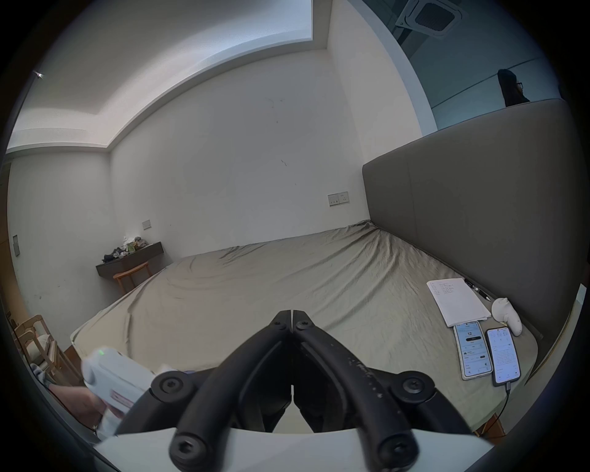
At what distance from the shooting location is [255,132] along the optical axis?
1.356 metres

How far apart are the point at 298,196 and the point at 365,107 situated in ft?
2.984

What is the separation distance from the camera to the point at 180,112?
51.62 inches

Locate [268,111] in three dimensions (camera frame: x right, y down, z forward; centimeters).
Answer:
(-24.5, -113.1, 129.9)

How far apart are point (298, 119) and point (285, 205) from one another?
2.566ft

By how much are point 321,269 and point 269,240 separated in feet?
2.843

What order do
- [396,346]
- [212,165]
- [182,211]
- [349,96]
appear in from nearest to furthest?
1. [396,346]
2. [349,96]
3. [212,165]
4. [182,211]

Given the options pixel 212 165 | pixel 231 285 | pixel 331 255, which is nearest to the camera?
pixel 231 285

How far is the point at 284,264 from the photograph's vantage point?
96.7 centimetres

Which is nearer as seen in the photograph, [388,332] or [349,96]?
[388,332]

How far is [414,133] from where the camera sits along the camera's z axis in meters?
0.588

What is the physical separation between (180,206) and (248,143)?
96.6 cm

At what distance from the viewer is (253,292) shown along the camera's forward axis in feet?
2.363

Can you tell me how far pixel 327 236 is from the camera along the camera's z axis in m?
1.315

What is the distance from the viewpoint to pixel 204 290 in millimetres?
807

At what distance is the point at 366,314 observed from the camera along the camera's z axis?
44.2 centimetres

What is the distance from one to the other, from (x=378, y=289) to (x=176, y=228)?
1937 millimetres

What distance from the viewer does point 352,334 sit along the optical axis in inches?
15.19

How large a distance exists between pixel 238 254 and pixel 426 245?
4.149 feet

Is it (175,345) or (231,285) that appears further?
(231,285)

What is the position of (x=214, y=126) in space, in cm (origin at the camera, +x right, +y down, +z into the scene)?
(-78.5, -106.1, 135.3)

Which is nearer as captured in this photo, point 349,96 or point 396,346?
point 396,346

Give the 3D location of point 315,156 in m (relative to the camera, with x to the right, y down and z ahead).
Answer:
(0.172, -0.680, 1.378)
